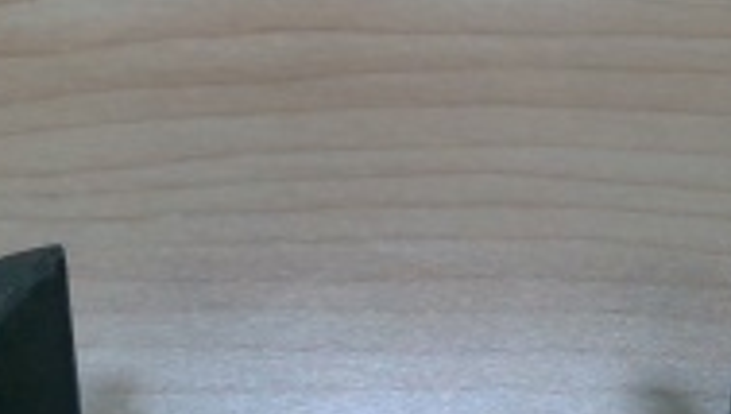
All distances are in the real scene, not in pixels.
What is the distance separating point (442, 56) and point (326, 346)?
0.182 ft

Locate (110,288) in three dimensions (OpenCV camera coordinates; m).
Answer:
(-0.036, 0.011, 0.116)

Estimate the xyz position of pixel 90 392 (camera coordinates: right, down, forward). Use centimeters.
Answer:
(-3.6, 2.4, 10.8)

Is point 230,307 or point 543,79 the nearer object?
point 230,307

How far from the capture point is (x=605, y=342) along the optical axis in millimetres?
115

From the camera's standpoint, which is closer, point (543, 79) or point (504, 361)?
point (504, 361)

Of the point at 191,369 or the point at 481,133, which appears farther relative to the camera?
the point at 481,133

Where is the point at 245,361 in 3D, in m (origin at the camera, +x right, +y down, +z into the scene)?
(-0.016, 0.021, 0.111)

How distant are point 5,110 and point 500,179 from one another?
7.9 cm

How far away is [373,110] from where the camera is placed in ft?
0.443

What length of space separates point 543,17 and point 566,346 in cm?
6.1

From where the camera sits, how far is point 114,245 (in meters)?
0.120

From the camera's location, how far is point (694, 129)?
13.6cm

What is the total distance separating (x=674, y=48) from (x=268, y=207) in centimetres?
7.4

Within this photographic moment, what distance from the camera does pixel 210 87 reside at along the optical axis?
136 mm

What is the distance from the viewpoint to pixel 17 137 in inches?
5.08

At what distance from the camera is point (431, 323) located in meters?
0.116

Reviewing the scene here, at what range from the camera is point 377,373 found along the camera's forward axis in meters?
0.111

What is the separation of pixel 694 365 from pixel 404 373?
0.039 metres

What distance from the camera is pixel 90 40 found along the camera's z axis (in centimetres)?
14.1
